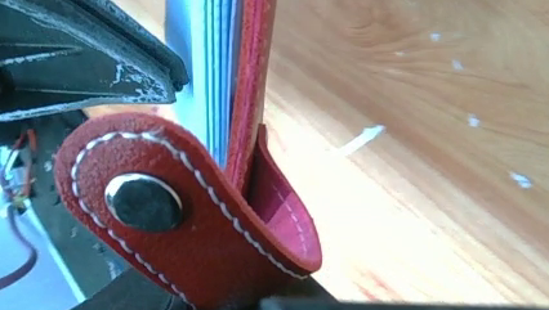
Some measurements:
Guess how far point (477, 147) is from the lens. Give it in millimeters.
Looks like 201 mm.

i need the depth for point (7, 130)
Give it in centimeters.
45.2 cm.

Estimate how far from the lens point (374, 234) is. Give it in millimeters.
That's 235 mm.

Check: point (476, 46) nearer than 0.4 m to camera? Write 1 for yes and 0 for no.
1

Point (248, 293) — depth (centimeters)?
Roughly 7.7 cm from the viewpoint.

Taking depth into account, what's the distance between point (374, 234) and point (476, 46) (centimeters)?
About 8.6 cm, straight-line.

